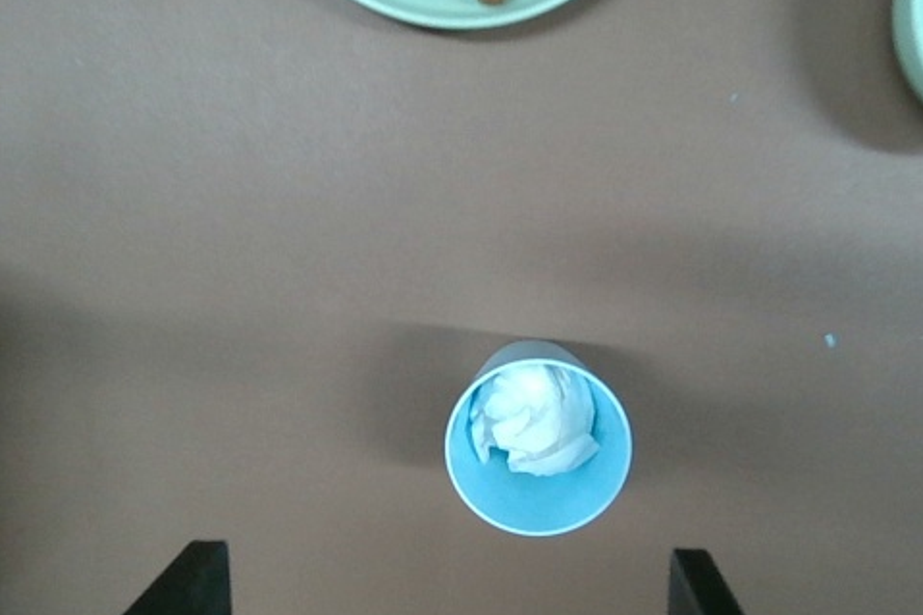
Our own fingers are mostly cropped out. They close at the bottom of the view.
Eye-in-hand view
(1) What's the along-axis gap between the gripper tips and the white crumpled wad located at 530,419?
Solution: 18.4 centimetres from the fingertips.
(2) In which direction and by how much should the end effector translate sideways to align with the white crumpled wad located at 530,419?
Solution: Roughly 2.6 centimetres right.
